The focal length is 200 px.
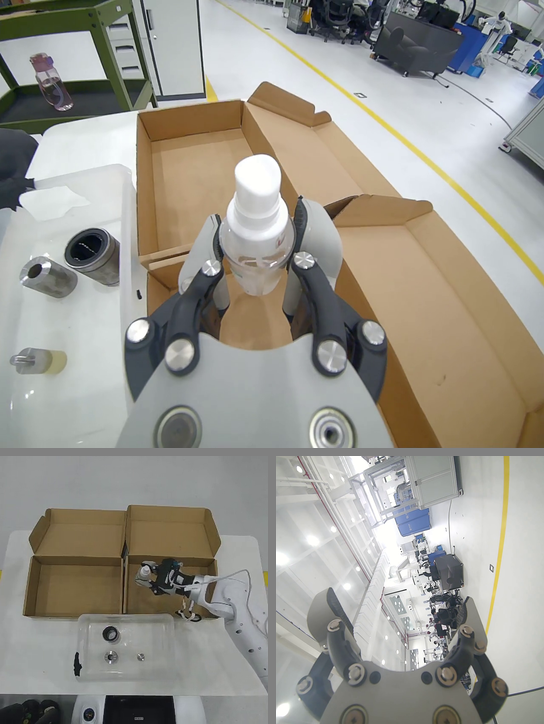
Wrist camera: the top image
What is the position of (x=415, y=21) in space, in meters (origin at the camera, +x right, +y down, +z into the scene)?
(1.964, -2.550, 2.330)

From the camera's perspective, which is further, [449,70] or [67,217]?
[449,70]

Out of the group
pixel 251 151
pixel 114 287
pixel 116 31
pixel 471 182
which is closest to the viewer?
pixel 114 287

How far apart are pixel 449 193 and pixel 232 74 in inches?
89.14

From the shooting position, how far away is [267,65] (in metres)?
2.349

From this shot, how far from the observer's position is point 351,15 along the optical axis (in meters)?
3.184

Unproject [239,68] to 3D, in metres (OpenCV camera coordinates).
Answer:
(-0.280, -1.671, 2.221)

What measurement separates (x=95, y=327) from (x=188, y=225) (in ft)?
0.567

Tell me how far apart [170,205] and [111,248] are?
0.128 metres

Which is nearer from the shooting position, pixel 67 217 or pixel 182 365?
pixel 182 365

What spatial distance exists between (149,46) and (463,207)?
2486 mm

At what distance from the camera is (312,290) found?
7.7 centimetres

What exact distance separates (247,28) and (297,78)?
2.068 m

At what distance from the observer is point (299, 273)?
0.085m

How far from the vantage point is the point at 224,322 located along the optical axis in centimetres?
25.0

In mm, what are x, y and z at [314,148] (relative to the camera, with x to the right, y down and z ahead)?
(109, -152, 445)

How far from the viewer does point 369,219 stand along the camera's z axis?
0.966 feet

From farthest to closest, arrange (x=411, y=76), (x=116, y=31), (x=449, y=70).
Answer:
(x=449, y=70) → (x=411, y=76) → (x=116, y=31)

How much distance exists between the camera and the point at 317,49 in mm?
2964

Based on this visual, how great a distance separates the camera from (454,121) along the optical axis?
206.1 centimetres

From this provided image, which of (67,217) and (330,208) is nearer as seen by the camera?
(330,208)

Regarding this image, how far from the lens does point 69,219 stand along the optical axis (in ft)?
0.953

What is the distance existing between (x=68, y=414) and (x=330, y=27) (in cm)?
487.9
